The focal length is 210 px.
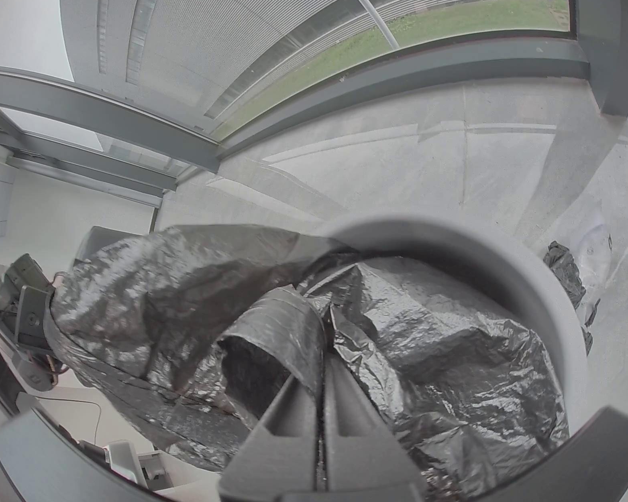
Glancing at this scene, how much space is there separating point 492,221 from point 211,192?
116.9 cm

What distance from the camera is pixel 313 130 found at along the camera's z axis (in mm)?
534

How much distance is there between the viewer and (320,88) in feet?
1.56

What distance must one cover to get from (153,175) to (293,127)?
7.150 feet

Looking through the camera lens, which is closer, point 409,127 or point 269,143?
point 409,127

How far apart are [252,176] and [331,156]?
377 mm

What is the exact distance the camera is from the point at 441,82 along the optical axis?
29.3cm

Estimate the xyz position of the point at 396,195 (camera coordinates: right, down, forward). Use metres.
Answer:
(0.146, -0.097, 0.347)

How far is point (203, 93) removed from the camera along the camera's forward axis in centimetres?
56.8

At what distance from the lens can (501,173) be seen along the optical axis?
0.23 m

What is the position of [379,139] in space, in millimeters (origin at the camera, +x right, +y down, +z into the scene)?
(134, -229, 387)

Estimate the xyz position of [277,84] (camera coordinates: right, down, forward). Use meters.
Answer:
(-0.110, -0.489, 0.508)

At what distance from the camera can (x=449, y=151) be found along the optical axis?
0.29 meters

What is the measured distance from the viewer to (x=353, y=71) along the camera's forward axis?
401 millimetres

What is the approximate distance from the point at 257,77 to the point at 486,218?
661 mm

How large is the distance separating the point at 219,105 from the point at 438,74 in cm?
72.4

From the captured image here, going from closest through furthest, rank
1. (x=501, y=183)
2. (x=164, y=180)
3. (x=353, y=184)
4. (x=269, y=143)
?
(x=501, y=183) < (x=353, y=184) < (x=269, y=143) < (x=164, y=180)

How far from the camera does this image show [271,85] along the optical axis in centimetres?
51.5

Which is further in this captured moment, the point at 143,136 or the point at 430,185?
the point at 143,136

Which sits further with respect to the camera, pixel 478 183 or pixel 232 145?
pixel 232 145

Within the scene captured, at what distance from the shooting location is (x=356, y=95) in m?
0.41

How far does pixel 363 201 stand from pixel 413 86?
10.76 inches

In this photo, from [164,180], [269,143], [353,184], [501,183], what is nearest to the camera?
[501,183]
